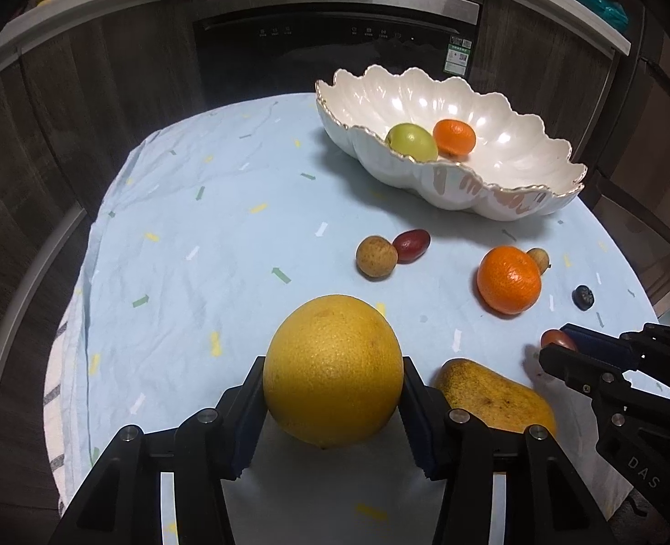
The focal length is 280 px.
**Question:** distance from camera to the big yellow citrus fruit located at (333, 369), in centimetres? No need to be exact.
**Answer:** 8 centimetres

**Question:** Let me know the depth of the point at (188, 309). Measure in centimetres. No need to be exact.
**Answer:** 16 centimetres

**Question:** What is the Euclidean distance between the big yellow citrus fruit located at (333, 369) and the point at (518, 256), in centimetres? No need to be exact.
**Answer:** 14 centimetres

**Question:** What is the distance between the camera and the point at (506, 87), in centimetres? No need to be exact.
**Answer:** 40 centimetres

**Question:** i need the depth for the point at (309, 343)
Measure in centimetres. No need to be exact.
**Answer:** 9 centimetres

**Question:** Distance of the point at (184, 299) from the lens, in centimetres? No need to be exact.
**Answer:** 16 centimetres

